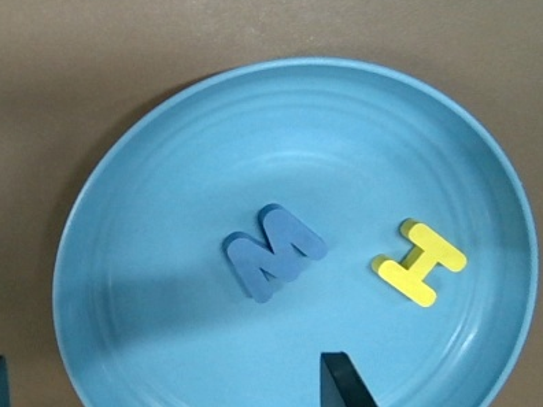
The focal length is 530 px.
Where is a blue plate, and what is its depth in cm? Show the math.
Location: (67, 277)
Endpoints: (62, 356), (523, 190)
Span in the image = sqrt((523 - 62)**2 + (356 - 190)**2) = 490 px
True span ~ 19.5 cm
Distance from the camera = focal length * true span / span in the image = 530 * 19.5 / 490 = 21.1 cm
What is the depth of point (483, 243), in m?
0.228
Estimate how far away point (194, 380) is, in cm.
24.2
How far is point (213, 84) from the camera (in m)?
0.193
